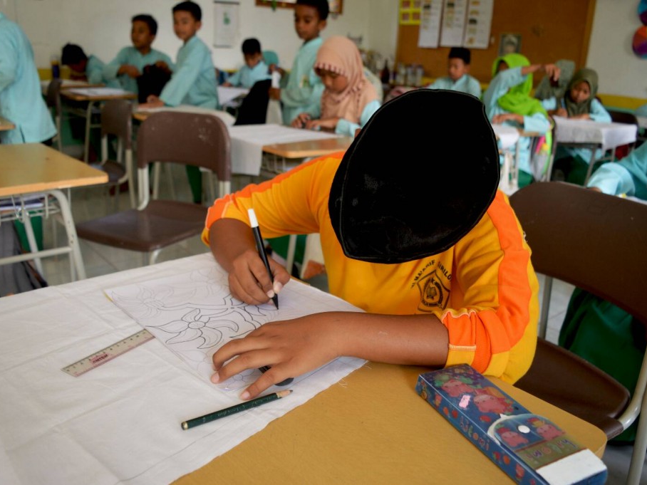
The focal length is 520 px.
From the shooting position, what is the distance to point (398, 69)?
7.52 m

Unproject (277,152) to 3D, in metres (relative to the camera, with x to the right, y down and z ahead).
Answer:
(-0.21, -0.41, 2.34)

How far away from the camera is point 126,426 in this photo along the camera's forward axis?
1.78 feet

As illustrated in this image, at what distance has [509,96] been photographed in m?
4.55

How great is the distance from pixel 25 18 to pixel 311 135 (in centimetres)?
376

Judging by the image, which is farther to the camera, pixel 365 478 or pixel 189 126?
pixel 189 126

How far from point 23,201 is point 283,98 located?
7.79ft

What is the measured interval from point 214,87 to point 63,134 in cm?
222

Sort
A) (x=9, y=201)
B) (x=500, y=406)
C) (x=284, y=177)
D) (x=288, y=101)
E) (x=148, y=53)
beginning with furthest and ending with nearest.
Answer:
1. (x=148, y=53)
2. (x=288, y=101)
3. (x=9, y=201)
4. (x=284, y=177)
5. (x=500, y=406)

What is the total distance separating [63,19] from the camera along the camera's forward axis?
5.13m

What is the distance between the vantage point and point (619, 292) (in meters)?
1.10

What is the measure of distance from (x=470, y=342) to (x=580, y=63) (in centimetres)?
581

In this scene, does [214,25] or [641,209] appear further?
[214,25]

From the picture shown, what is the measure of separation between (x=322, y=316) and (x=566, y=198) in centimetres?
82

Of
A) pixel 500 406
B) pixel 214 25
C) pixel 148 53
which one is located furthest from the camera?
pixel 214 25

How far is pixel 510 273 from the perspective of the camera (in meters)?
0.74

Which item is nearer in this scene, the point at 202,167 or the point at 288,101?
the point at 202,167

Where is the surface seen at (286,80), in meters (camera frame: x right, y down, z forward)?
(-0.38, -1.66, 5.26)

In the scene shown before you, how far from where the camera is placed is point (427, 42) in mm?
7124

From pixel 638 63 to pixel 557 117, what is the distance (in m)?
1.13

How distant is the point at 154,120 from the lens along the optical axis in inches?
87.0

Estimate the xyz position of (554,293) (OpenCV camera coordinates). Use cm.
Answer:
(120, 26, 271)

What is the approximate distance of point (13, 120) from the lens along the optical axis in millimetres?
2975
